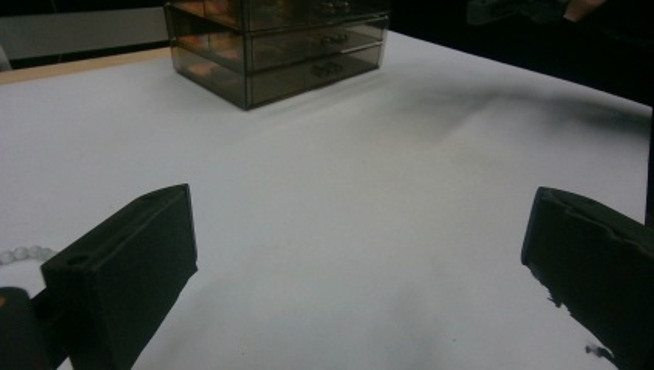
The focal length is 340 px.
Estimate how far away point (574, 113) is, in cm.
41.5
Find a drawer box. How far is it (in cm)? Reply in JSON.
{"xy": [255, 51], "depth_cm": 29.6}
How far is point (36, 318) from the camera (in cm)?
5.3
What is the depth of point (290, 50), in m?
0.328
